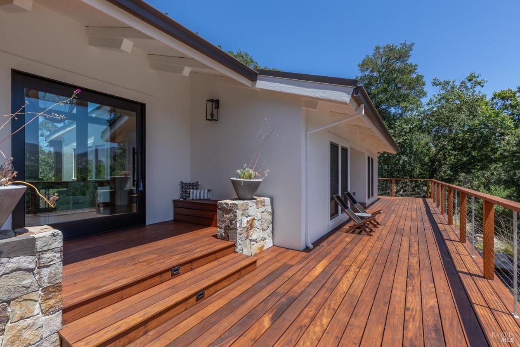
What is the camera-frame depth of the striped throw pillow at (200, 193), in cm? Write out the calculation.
Opposite edges: (189, 194), (209, 194)
Physical span parallel to the image plane ≈ 35.7 cm
Span in the image = 209 - 189 = 20 px
Focal length ≈ 250 px
Distance from the camera = focal length × physical span / span in the image = 250 × 35.7 / 20 = 446.2 cm
